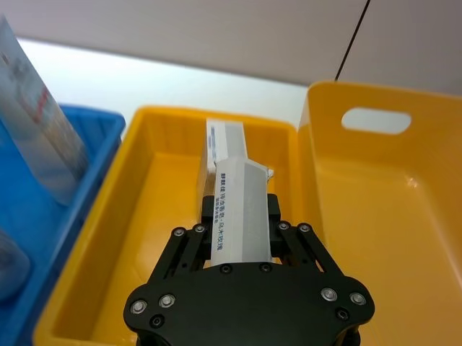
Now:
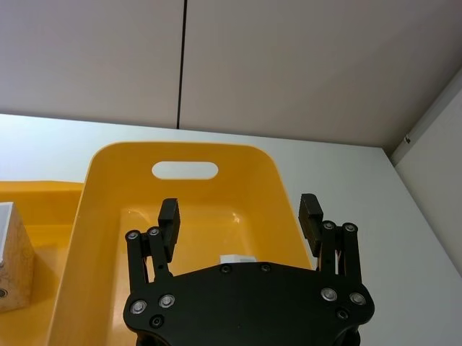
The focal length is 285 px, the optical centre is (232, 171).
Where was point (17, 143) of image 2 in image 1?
[195, 91]
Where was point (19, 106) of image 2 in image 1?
[191, 60]
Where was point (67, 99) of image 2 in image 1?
[235, 53]
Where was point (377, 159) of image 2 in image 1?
out of view
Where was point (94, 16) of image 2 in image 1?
out of view
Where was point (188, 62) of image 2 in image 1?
[372, 11]
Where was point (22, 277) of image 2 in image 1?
hidden
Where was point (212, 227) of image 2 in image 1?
[388, 187]
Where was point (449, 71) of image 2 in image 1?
out of view
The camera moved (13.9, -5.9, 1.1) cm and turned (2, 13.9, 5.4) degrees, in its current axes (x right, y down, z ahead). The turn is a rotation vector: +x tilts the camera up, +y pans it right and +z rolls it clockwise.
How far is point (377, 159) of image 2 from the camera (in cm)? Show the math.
Same point in image 1: out of view, so can't triangulate
Estimated depth: about 60.7 cm
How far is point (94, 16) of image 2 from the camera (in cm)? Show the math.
Same point in image 1: out of view, so can't triangulate
Estimated depth: about 36.3 cm
